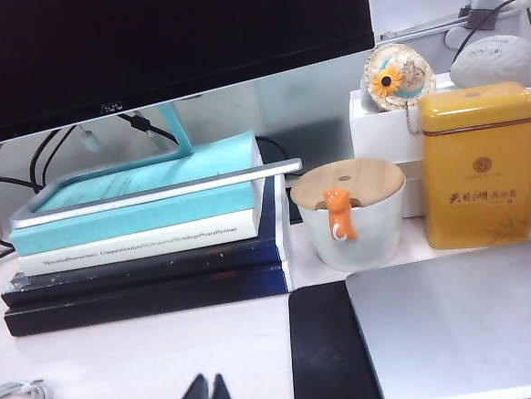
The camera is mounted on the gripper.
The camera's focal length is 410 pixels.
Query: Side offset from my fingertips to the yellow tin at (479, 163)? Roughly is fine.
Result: 8 inches to the right to line up with the yellow tin at (479, 163).
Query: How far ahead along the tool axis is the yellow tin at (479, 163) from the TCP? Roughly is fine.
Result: Approximately 10 inches.
